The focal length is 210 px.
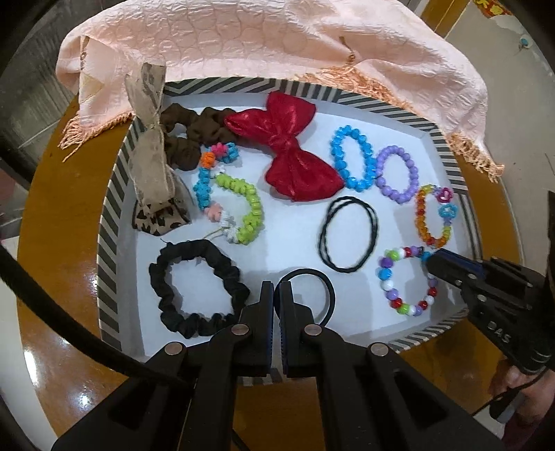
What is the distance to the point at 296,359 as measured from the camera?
67 mm

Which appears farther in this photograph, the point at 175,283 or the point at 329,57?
the point at 329,57

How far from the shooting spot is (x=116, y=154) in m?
0.153

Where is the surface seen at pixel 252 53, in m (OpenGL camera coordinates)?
(-0.033, 0.236, -0.204)

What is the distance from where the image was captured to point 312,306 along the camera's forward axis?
143mm

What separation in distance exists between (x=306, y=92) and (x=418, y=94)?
217mm

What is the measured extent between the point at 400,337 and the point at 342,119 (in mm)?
219

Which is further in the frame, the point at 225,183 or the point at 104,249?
the point at 225,183

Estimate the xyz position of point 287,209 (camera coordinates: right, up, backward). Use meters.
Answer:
(0.007, 0.018, -0.160)

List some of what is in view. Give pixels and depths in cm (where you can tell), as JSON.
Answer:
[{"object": "leopard bow", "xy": [152, 173], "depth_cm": 11.2}, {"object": "pink cloth", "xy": [259, 45]}, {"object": "black hair tie", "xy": [331, 295]}, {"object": "red bow", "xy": [288, 153], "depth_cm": 15.1}, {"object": "bracelet", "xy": [385, 274]}, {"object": "thin black tie", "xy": [347, 236]}]

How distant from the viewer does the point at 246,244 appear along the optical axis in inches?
5.77

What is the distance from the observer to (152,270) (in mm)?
119

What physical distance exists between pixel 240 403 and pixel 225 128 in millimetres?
206

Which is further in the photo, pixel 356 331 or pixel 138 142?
pixel 356 331

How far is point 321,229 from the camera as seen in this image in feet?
0.525

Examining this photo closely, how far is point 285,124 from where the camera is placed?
160mm

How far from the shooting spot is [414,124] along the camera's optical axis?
20.0 cm

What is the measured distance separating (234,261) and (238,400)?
10.3 cm
